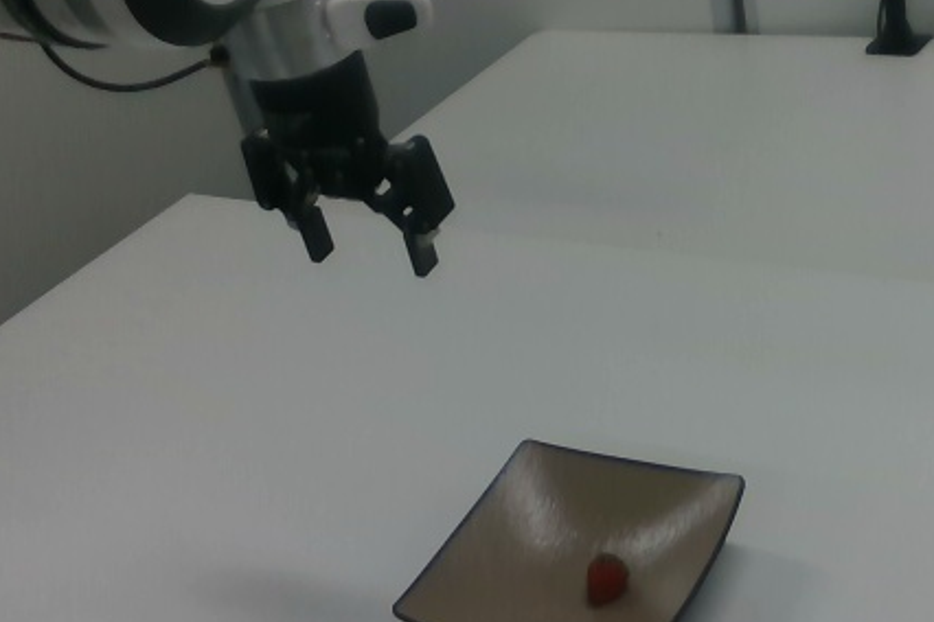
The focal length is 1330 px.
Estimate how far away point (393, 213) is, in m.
0.902
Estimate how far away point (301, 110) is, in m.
0.846
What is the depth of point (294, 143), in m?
0.862
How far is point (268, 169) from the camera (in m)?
0.934
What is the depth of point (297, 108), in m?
0.844
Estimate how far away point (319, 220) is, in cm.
96.7
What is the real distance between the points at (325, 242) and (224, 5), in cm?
27.6
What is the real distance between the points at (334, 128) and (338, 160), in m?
0.040
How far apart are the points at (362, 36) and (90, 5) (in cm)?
17.3
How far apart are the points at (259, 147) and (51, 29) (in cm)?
19.1
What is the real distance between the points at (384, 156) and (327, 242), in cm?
12.4
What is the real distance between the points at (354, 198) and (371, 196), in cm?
2.4
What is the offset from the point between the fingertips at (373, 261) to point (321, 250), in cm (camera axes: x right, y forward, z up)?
-4.1, 1.2, 0.9
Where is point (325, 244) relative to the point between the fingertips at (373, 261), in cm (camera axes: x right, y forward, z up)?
-3.8, 1.6, 1.4
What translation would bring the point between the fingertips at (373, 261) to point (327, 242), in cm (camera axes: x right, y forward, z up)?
-3.7, 1.8, 1.5
